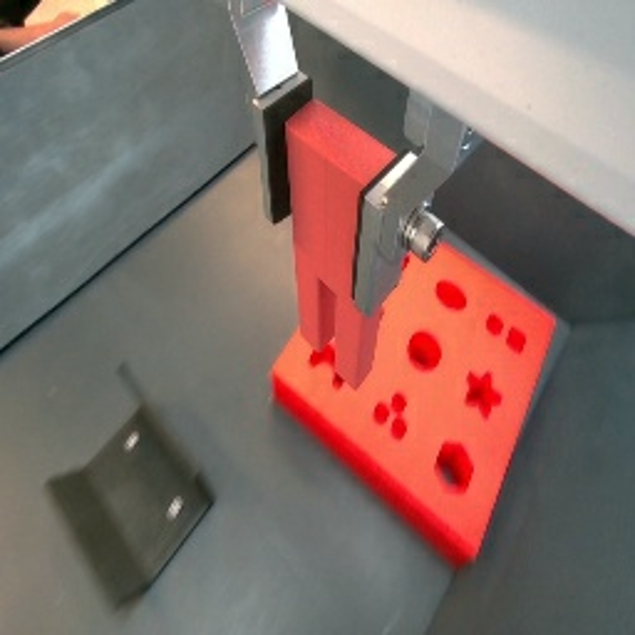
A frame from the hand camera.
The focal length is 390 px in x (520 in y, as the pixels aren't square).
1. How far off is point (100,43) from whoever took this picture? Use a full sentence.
Looking through the camera, point (100,43) is about 512 mm away.
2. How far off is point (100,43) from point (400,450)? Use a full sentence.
The real-world distance between point (400,450) and point (100,43) is approximately 540 mm.
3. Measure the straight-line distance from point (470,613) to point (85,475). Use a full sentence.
The estimated distance from point (85,475) to point (470,613) is 382 mm.
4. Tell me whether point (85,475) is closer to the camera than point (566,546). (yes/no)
No.
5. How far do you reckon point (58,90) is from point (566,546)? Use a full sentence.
Taking depth into account, point (58,90) and point (566,546) are 667 mm apart.
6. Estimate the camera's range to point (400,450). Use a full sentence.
Point (400,450) is at a depth of 370 mm.
